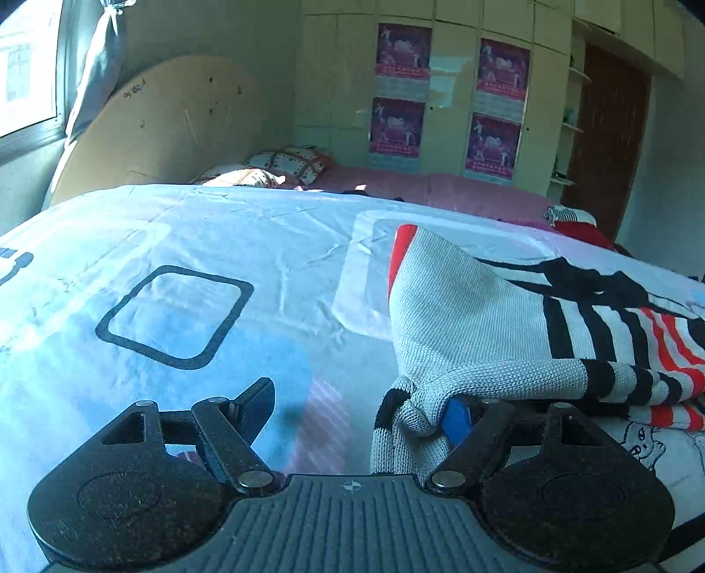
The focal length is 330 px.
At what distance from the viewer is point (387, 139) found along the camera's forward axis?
7.373ft

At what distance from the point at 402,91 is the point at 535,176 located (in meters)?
1.210

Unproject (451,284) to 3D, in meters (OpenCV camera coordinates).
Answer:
(0.071, -0.016, 0.232)

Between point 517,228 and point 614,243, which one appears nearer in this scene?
point 517,228

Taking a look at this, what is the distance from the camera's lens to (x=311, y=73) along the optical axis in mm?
2023

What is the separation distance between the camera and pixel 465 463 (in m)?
0.067

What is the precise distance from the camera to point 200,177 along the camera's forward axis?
3.653ft

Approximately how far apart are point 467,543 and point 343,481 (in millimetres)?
29

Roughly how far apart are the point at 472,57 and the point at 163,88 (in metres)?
2.041

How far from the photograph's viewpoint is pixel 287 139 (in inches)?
84.70

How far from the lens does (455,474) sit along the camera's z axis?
0.063 meters

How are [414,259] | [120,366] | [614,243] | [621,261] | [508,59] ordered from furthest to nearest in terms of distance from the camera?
[614,243] → [508,59] → [621,261] → [414,259] → [120,366]

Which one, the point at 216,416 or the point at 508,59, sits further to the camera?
the point at 508,59

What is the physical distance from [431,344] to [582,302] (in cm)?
18.7

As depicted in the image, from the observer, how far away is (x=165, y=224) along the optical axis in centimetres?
36.2

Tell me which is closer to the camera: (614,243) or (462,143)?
(462,143)

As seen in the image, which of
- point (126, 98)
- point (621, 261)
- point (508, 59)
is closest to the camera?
point (621, 261)

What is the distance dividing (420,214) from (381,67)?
2.209m

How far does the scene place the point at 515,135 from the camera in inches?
79.81

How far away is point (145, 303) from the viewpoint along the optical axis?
228 mm

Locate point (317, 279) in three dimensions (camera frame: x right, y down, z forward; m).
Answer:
(-0.031, -0.023, 0.277)

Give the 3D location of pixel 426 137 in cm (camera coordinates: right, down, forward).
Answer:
(54.4, -125.8, 218.5)

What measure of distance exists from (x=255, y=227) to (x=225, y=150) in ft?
4.416
